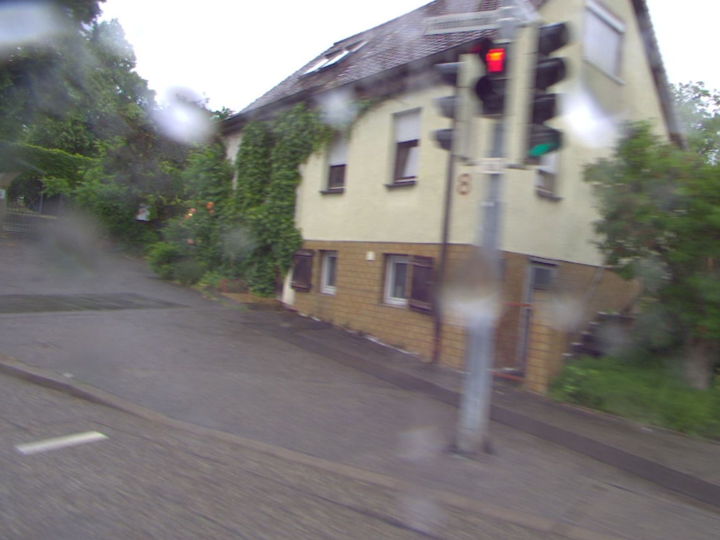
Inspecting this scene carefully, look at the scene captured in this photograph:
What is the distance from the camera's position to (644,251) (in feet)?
24.3

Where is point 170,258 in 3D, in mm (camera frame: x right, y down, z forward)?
(-4684, -271, 14411)

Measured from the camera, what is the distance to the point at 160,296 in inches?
441

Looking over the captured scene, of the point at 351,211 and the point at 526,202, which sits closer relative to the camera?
the point at 526,202

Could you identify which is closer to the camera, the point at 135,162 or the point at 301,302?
the point at 301,302

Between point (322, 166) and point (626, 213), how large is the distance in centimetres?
614

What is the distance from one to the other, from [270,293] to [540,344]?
6.97 m

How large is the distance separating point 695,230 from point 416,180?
4102mm

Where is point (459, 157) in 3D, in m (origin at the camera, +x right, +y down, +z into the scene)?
(0.80, -0.87, 4.33)

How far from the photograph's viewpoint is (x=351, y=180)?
1012 centimetres

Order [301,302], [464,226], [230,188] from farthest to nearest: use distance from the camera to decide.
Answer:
1. [230,188]
2. [301,302]
3. [464,226]

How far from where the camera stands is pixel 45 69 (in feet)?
66.5

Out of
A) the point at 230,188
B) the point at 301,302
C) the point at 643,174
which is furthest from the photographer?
the point at 230,188

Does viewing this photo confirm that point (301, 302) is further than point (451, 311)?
Yes

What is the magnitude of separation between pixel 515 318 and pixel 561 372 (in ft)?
3.03

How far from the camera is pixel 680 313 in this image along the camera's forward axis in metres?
6.70

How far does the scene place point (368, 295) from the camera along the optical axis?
31.0 feet

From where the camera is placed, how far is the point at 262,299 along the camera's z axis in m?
12.2

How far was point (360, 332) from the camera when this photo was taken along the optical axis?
9.43 metres

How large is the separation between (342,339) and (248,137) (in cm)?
624

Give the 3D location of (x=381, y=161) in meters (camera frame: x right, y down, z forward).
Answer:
(0.38, -1.79, 9.41)

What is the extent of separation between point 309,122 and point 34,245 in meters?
13.3

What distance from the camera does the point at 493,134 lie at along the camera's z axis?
4.32 metres
